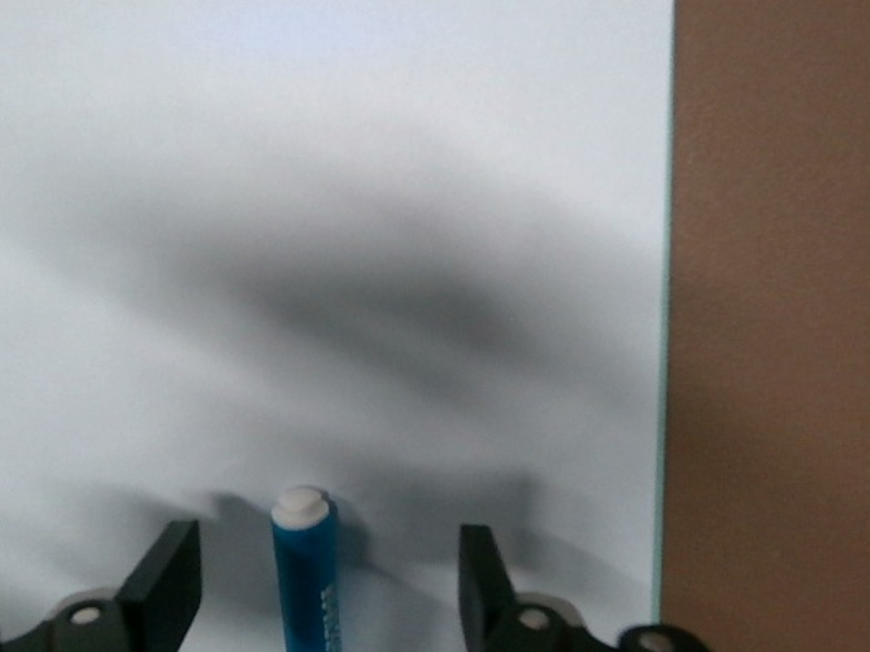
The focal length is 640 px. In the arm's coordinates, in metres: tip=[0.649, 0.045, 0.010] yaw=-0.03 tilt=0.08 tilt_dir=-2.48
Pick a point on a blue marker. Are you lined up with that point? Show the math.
Blue marker: pixel (310, 601)
Where the gripper would land: (335, 549)
Offset right in the image ≈ -0.007 m
Offset up in the image ≈ -0.014 m
Image right, in the arm's axes = (cos(yaw), sin(yaw)) = (cos(-0.03), sin(-0.03)) = (1.000, -0.030)
Image up, in the arm's axes = (-sin(yaw), cos(yaw)) = (0.030, 1.000)
Move = offset right × image right + offset up × image up = -0.007 × (1.000, -0.030) + (-0.014) × (0.030, 1.000) = (-0.007, -0.014) m
Goal = tip + move = (0.649, 0.045) + (-0.007, -0.014) = (0.642, 0.031) m
Distance to move = √((-0.007)² + (-0.014)²) = 0.016 m
Lined up (within 0.02 m)? 0.016 < 0.02, so yes
